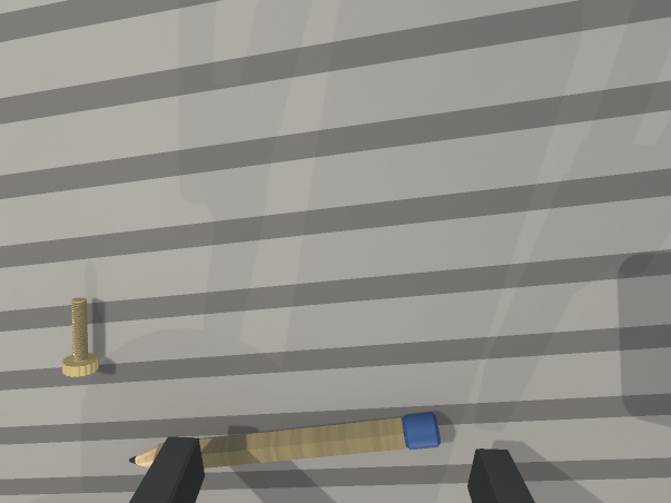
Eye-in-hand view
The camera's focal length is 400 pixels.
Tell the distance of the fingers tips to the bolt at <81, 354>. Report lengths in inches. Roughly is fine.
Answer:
3 in
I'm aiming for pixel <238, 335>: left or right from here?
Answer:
Left
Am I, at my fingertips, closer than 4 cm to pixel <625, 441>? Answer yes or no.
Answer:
No
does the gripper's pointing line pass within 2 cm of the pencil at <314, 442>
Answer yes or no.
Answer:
Yes
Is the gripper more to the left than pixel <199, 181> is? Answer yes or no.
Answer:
No
